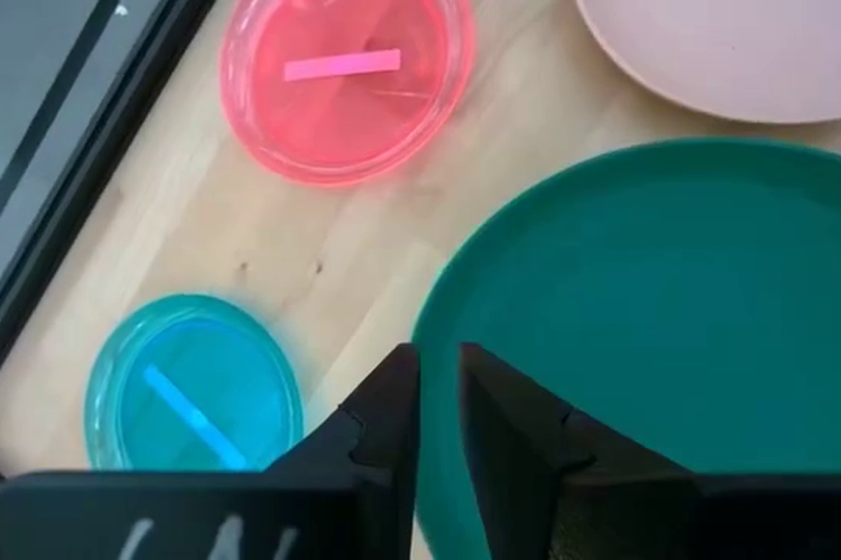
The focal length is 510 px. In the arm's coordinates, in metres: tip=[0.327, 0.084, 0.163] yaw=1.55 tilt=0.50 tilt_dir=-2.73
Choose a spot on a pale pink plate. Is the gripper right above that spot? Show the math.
Pale pink plate: pixel (762, 61)
Spot straight below the gripper: (477, 350)
Offset right in the picture ≈ 0.147 m
Offset up in the picture ≈ 0.146 m
Picture right, in the arm's axes = (cos(yaw), sin(yaw)) = (cos(1.55), sin(1.55)) = (0.021, 1.000)
Picture up, in the arm's axes = (-sin(yaw), cos(yaw)) = (-1.000, 0.021)
Move = offset right · picture right + offset up · picture up = 0.147 · (0.021, 1.000) + 0.146 · (-1.000, 0.021) = (-0.143, 0.150) m
Goal = tip + move = (0.327, 0.084) + (-0.143, 0.150) = (0.184, 0.234) m
Length of the move = √((-0.143)² + 0.150²) = 0.207 m
Lined up (within 0.02 m)? 0.207 ≥ 0.02, so no
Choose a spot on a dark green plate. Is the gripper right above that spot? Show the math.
Dark green plate: pixel (668, 280)
Spot straight below the gripper: (477, 350)
Offset right in the picture ≈ 0.094 m
Offset up in the picture ≈ 0.034 m
Picture right, in the arm's axes = (cos(yaw), sin(yaw)) = (cos(1.55), sin(1.55)) = (0.021, 1.000)
Picture up, in the arm's axes = (-sin(yaw), cos(yaw)) = (-1.000, 0.021)
Move = offset right · picture right + offset up · picture up = 0.094 · (0.021, 1.000) + 0.034 · (-1.000, 0.021) = (-0.032, 0.095) m
Goal = tip + move = (0.327, 0.084) + (-0.032, 0.095) = (0.295, 0.179) m
Length of the move = √((-0.032)² + 0.095²) = 0.100 m
Lined up (within 0.02 m)? 0.100 ≥ 0.02, so no
